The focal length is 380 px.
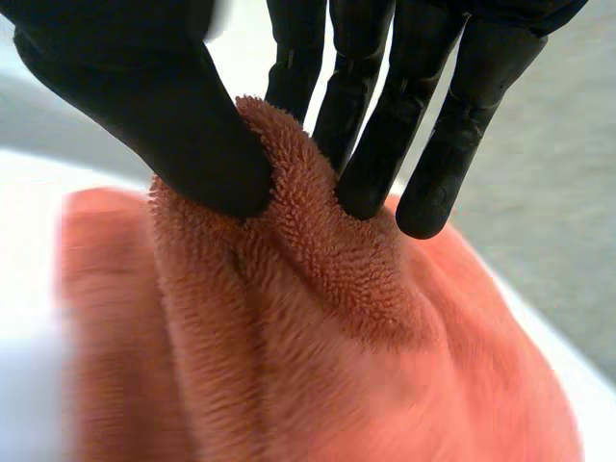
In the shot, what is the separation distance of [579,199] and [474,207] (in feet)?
1.77

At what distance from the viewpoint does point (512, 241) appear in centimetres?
206.8

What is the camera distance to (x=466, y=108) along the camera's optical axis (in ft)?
0.37

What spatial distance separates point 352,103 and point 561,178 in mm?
2199

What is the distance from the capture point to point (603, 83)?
6.078ft

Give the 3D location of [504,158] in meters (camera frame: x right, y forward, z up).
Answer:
(1.133, 2.132, 0.393)

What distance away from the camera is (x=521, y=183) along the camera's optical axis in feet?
6.74

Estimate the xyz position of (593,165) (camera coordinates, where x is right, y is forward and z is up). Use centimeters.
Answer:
(140.2, 182.2, 30.5)

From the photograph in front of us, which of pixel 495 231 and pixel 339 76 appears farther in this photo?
pixel 495 231

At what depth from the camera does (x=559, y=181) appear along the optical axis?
1914mm

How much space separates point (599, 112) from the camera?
6.061ft

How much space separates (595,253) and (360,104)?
2.11 meters

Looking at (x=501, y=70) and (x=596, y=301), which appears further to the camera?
(x=596, y=301)

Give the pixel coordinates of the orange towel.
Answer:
(318, 366)

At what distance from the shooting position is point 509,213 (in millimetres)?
2093

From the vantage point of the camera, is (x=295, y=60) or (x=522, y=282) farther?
(x=522, y=282)

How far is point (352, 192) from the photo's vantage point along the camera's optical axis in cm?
12.2

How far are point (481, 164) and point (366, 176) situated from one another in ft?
7.79
